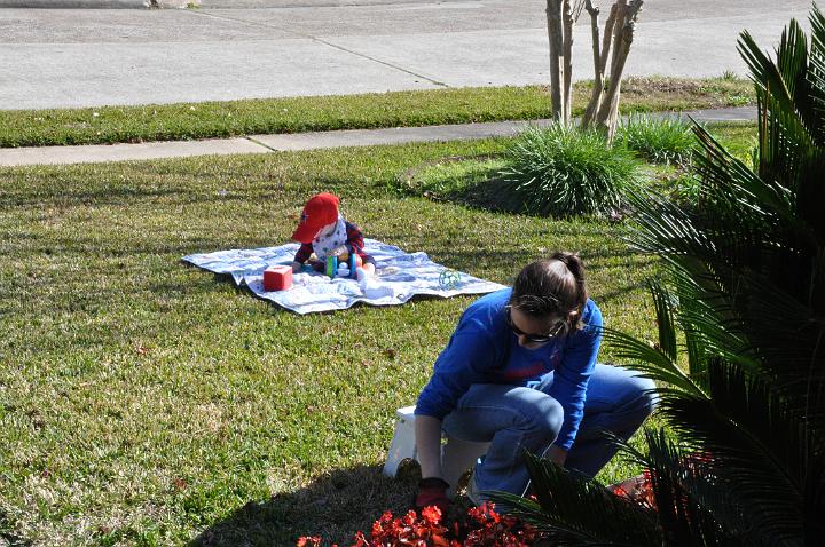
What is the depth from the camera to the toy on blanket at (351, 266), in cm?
661.3
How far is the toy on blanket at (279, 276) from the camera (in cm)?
621.1
